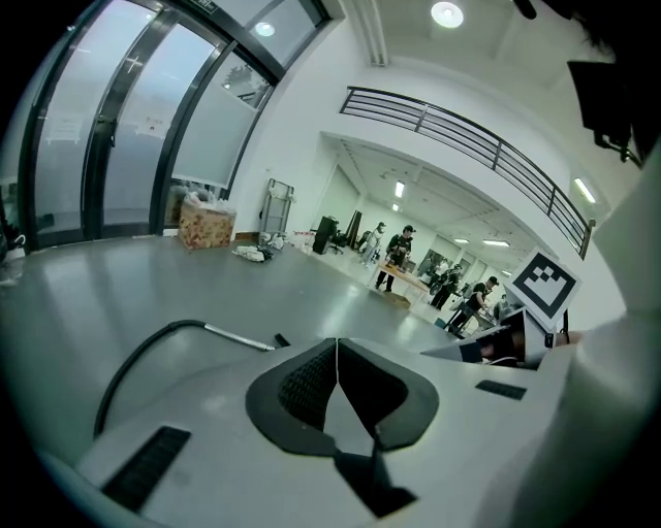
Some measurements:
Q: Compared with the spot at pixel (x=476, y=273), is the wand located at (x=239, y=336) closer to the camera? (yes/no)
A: Yes.
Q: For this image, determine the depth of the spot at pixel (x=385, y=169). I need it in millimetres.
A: 3667 mm.
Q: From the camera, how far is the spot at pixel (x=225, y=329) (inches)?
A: 34.3 in.
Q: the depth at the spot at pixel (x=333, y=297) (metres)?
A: 1.974 m.
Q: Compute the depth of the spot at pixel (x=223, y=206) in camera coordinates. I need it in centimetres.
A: 164.5 cm.
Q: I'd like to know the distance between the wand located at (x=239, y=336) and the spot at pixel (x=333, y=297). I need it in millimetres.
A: 1257 mm.
